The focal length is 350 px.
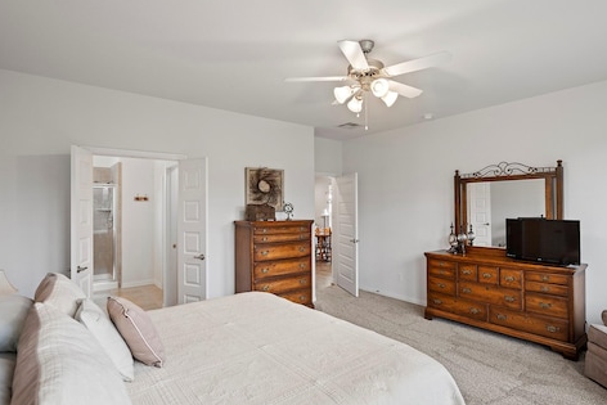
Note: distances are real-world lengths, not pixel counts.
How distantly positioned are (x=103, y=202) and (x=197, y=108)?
11.2 ft

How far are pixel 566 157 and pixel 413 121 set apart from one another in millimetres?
1954

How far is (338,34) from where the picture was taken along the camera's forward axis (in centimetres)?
245

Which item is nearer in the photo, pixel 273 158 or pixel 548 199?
pixel 548 199

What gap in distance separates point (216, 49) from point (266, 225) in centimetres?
216

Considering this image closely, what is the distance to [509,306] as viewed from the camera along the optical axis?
3689 millimetres

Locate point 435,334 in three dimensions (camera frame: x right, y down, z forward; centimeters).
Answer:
(150, 150, 391)

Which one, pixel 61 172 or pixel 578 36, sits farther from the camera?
pixel 61 172

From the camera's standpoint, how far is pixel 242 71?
3.21m

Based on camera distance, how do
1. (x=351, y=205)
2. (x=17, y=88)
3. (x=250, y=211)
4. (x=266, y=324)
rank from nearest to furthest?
(x=266, y=324)
(x=17, y=88)
(x=250, y=211)
(x=351, y=205)

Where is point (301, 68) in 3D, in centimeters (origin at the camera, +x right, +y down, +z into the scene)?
(-1, -121, 311)

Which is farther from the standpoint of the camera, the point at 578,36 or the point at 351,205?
the point at 351,205

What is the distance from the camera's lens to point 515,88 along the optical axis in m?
3.61

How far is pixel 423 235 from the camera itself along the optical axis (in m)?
5.13

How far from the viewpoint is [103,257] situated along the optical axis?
21.3 ft

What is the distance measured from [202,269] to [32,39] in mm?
2612

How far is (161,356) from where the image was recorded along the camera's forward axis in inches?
69.5

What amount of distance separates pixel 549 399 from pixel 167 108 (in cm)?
463

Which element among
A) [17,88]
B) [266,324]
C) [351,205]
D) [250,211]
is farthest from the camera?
[351,205]

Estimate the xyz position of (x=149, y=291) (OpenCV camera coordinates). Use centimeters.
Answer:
(-263, 152, 611)

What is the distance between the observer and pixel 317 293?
230 inches

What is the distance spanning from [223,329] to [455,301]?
10.1ft

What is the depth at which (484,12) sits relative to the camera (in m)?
2.18
